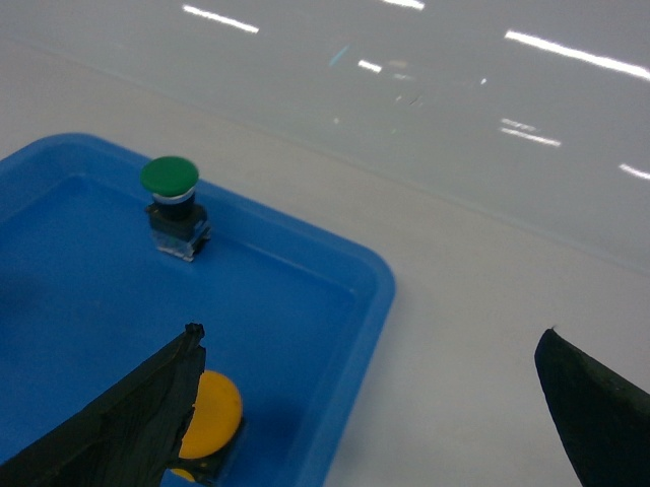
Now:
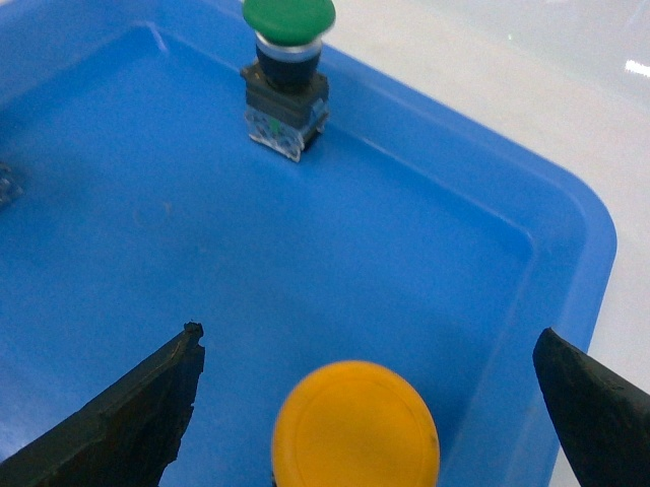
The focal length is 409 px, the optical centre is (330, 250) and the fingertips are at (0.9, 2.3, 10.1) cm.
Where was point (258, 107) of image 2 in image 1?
[159, 230]
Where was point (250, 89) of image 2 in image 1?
[152, 220]
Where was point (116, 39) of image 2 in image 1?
[56, 187]
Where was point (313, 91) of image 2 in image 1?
[195, 217]
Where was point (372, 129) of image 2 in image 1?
[242, 233]
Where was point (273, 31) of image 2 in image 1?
[160, 190]
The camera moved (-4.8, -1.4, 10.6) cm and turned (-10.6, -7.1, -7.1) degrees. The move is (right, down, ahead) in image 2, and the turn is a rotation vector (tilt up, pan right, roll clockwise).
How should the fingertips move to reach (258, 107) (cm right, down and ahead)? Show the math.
Same point in image 1: (159, 230)
Lens distortion: small
With the camera's turn undone = (159, 230) rotated by (10.6, 7.1, 7.1) degrees = (220, 137)
Shift in x = 220 − 258 = -38 px
Pixels from centre = 220 − 330 = -110 px
Depth = (focal length × move right − pixels from centre × move ahead) ÷ shift = (409 × (-4.8) − (-110) × 10.6) ÷ (-38) = (-1963.2 − (-1166)) ÷ (-38) = -797.2 ÷ (-38) = 21.0 cm
Right of the camera = (x − centre x) × depth ÷ focal length = (258 − 330) × 21.0 ÷ 409 = -3.7 cm
Down from the camera = (y − centre y) × depth ÷ focal length = (107 − 250) × 21.0 ÷ 409 = -7.3 cm
From the fingertips = (right, down, depth) − fingertips = (-3.7, -7.3, 21.0) − (0.9, 2.3, 10.1) = (-4.6, -9.6, 10.9) cm
Would the fingertips close on that exact spot? no
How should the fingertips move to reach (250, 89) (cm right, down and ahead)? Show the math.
Same point in image 1: (152, 220)
Lens distortion: small
With the camera's turn undone = (152, 220) rotated by (10.6, 7.1, 7.1) degrees = (214, 126)
Shift in y = 126 − 89 = 37 px
Pixels from centre = 126 − 250 = -124 px
Depth = (focal length × move down − pixels from centre × move ahead) ÷ shift = (409 × (-1.4) − (-124) × 10.6) ÷ 37 = (-572.6 − (-1314.4)) ÷ 37 = 741.8 ÷ 37 = 20.0 cm
Right of the camera = (x − centre x) × depth ÷ focal length = (250 − 330) × 20.0 ÷ 409 = -3.9 cm
Down from the camera = (y − centre y) × depth ÷ focal length = (89 − 250) × 20.0 ÷ 409 = -7.9 cm
From the fingertips = (right, down, depth) − fingertips = (-3.9, -7.9, 20.0) − (0.9, 2.3, 10.1) = (-4.8, -10.2, 9.9) cm
Would the fingertips close on that exact spot? no
